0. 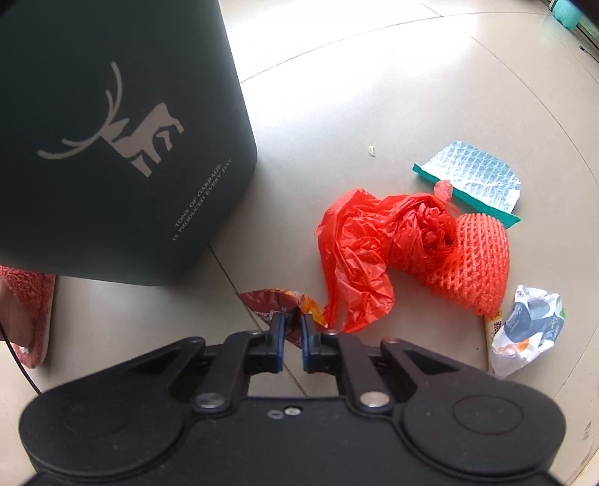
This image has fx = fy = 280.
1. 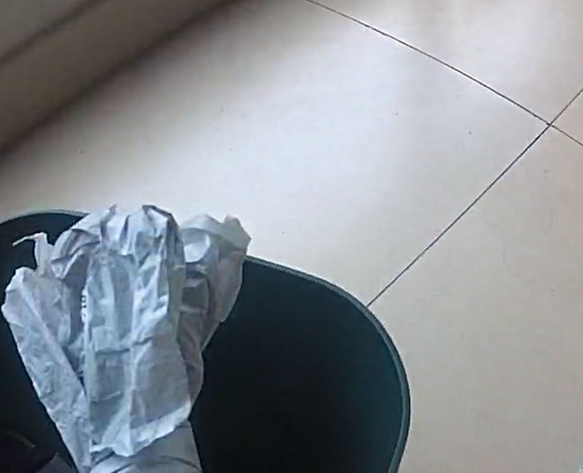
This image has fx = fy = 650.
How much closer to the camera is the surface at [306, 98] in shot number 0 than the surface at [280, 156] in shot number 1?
37.5 cm

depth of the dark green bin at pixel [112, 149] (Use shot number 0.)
10.7 cm

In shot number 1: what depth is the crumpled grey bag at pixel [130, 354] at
12.2 cm

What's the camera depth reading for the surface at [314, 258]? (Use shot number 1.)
59.7 cm

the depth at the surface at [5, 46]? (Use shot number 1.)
68.9 cm

